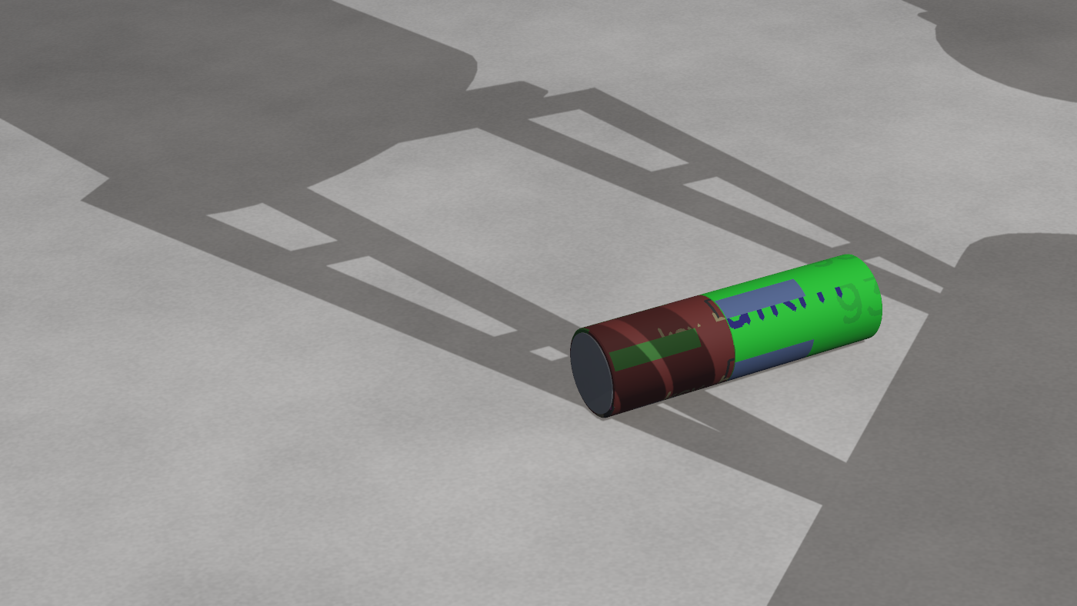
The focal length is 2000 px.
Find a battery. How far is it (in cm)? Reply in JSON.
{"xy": [724, 334], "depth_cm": 30.8}
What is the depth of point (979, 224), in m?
0.37
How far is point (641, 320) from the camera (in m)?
0.31
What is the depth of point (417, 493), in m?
0.29
